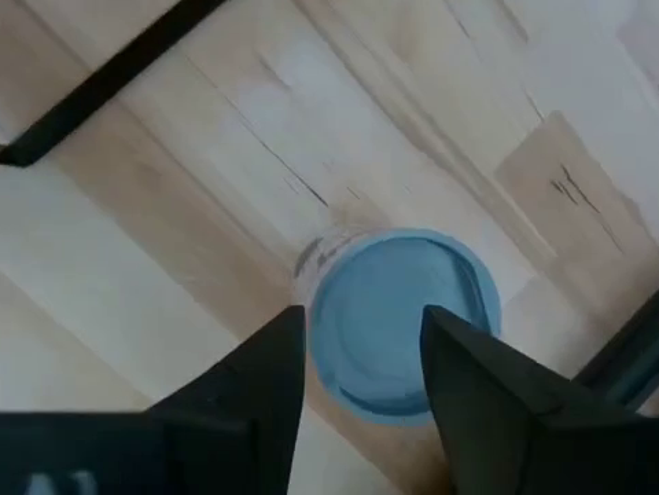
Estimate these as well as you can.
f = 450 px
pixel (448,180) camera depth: 19.9 cm.
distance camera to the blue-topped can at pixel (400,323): 14.4 cm.
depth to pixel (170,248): 18.0 cm.
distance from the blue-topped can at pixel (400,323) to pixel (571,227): 12.1 cm.
